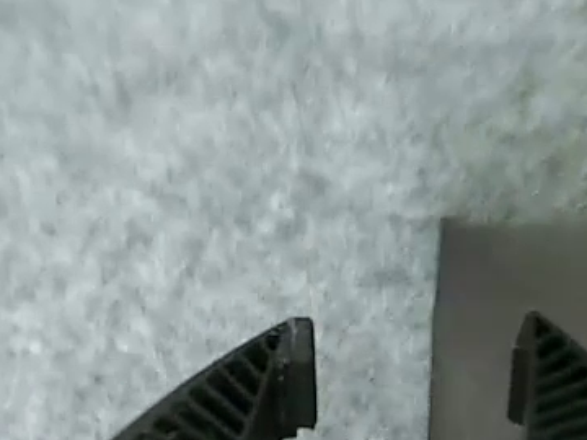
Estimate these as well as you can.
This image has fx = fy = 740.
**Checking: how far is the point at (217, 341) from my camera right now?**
17.2 centimetres from the camera.

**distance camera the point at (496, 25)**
It's 14.9 centimetres away.

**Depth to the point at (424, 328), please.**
Looks like 17.0 centimetres.

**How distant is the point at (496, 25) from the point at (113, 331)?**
approx 10.7 centimetres

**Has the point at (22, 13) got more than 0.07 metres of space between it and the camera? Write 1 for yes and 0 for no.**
1

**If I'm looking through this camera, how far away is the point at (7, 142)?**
The camera is 16.2 centimetres from the point at (7, 142).

